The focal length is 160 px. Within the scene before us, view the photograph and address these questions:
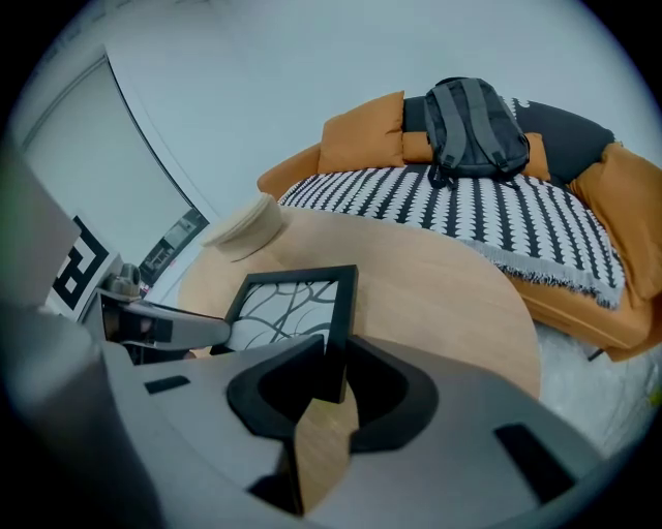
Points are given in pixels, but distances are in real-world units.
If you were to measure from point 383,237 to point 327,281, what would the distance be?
141 mm

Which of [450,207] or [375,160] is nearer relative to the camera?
[450,207]

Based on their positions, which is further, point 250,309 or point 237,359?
point 250,309

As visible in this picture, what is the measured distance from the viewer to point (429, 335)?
130 mm

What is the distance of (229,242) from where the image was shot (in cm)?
30.6

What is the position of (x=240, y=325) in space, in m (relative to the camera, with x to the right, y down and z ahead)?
(-0.099, 0.068, 0.145)

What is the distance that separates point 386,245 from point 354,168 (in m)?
0.642

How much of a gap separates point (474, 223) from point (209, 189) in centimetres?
168.1

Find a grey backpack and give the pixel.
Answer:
(471, 123)

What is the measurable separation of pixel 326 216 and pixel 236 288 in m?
0.255

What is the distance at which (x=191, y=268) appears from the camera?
519 millimetres

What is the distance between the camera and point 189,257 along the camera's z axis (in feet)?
3.682

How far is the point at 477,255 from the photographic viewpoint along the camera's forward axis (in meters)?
0.157

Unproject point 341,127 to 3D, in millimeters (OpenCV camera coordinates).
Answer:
(45, -716, 673)

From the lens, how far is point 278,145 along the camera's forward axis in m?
1.214

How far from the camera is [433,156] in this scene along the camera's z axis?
41.7 centimetres

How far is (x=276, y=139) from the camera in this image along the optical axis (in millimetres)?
1183

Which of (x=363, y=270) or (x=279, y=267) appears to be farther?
(x=279, y=267)
